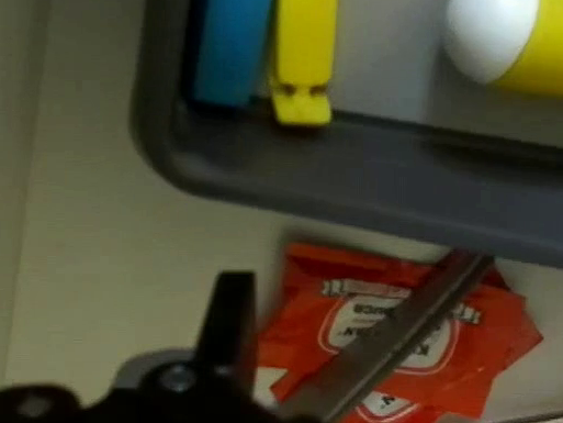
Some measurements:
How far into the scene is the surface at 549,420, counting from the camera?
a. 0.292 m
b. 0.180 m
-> a
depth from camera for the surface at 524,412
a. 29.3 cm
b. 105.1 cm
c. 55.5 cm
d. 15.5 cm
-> a
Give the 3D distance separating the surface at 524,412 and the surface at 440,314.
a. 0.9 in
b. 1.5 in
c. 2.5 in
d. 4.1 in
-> c
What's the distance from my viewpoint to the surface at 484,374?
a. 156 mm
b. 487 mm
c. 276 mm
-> c
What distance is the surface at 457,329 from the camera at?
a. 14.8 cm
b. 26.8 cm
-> b
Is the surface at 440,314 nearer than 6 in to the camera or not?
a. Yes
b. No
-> b
